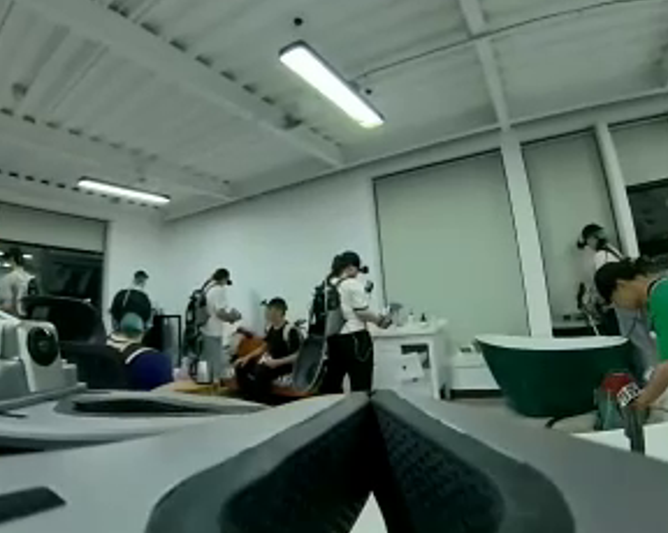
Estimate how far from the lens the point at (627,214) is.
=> 2.70 m
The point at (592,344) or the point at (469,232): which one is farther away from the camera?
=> the point at (469,232)
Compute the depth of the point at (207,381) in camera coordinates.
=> 3.18 m
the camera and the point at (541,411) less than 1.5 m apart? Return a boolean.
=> false
